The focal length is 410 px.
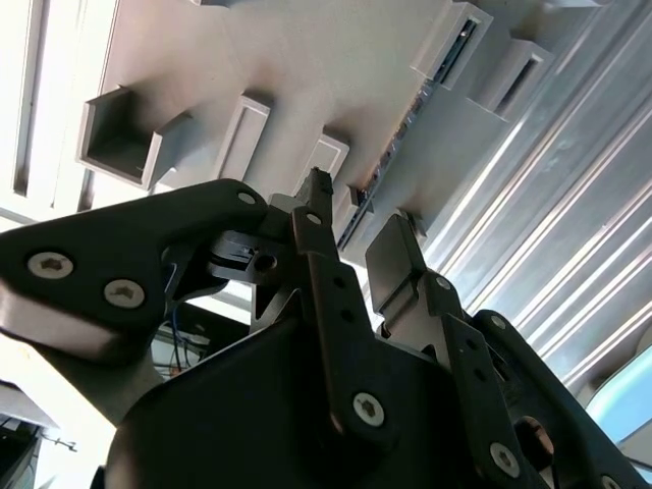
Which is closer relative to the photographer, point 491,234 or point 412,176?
point 412,176

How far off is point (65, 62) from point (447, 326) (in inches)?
9.41

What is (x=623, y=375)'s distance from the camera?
297 mm

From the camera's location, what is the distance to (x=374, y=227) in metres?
0.262

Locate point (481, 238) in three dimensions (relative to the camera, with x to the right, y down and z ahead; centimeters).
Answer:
(10.6, -0.2, 27.3)

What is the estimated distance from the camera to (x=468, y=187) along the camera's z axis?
9.99 inches

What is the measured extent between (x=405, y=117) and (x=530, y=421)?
0.169 m

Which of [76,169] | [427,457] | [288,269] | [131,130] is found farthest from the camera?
[76,169]

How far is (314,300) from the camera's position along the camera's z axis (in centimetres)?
8.4

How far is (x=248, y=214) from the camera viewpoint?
108 millimetres

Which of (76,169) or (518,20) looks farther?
(76,169)

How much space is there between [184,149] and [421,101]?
138 mm

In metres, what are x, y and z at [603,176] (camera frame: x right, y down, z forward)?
(0.174, -0.040, 0.250)

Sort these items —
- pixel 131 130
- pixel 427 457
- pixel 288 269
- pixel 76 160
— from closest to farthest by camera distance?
1. pixel 427 457
2. pixel 288 269
3. pixel 76 160
4. pixel 131 130

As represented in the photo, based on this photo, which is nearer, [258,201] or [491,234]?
[258,201]

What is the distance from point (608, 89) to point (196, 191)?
23.8cm

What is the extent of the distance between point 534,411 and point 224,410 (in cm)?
7.9

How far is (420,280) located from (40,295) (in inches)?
3.85

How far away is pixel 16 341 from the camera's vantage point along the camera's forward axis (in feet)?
0.212

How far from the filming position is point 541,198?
0.257 metres

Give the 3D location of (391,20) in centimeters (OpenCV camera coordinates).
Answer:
(3.4, -11.1, 20.1)

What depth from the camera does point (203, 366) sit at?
0.223ft

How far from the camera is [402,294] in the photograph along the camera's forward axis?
0.426 feet
